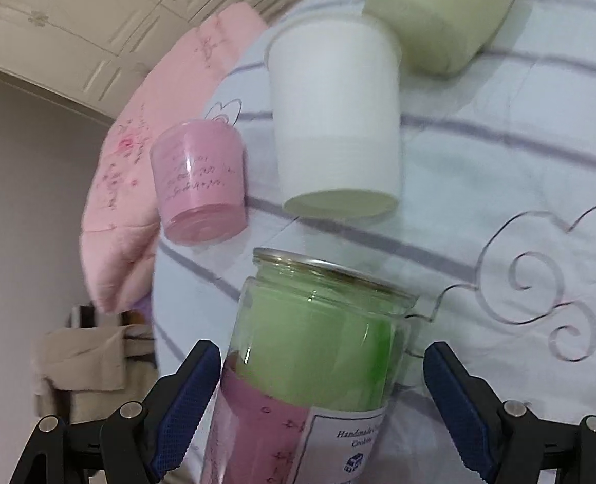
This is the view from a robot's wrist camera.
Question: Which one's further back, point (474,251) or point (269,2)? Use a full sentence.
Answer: Between point (474,251) and point (269,2), the more distant from the lens is point (269,2).

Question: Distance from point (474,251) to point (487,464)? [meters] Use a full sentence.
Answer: Taking depth into account, point (487,464) and point (474,251) are 0.087 metres apart.

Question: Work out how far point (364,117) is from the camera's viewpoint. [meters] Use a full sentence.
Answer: Point (364,117) sits 0.119 metres from the camera.

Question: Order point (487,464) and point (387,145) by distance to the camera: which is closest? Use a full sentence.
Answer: For point (487,464) versus point (387,145), closer to the camera is point (487,464).

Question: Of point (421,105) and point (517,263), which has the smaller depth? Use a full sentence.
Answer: Of point (421,105) and point (517,263), the one in front from the camera's view is point (517,263).

